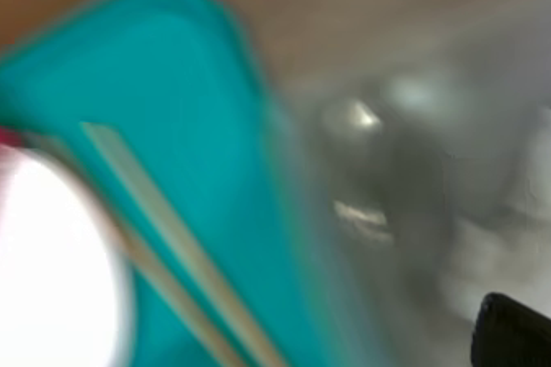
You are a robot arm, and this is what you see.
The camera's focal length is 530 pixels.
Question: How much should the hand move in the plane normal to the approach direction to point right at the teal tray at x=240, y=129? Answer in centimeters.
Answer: right by 1.0, down by 4.5

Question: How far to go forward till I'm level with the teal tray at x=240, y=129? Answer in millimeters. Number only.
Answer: 179

